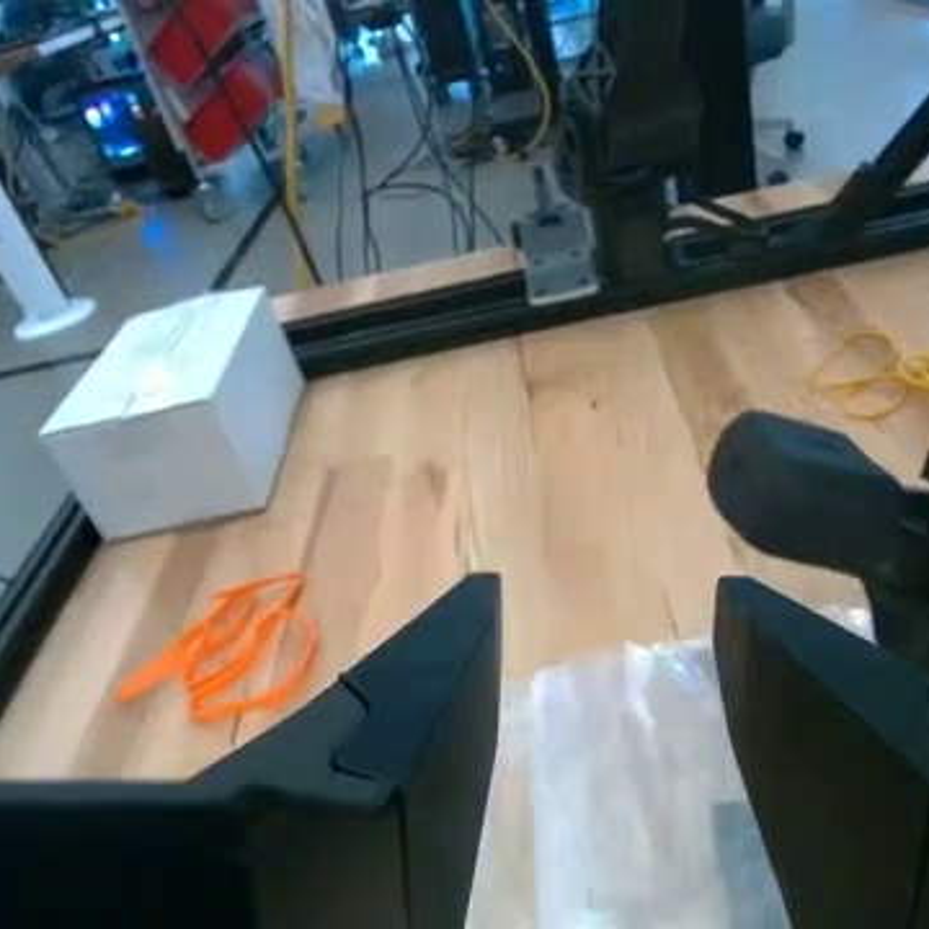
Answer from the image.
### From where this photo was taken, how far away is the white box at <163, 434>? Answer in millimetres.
459 mm.

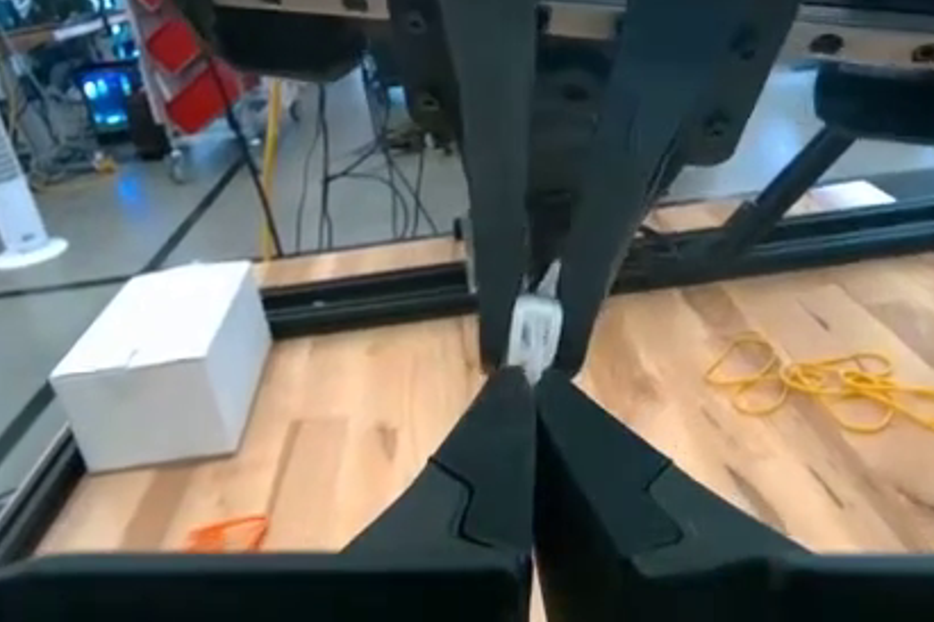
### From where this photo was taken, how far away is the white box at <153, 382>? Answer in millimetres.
471 mm.

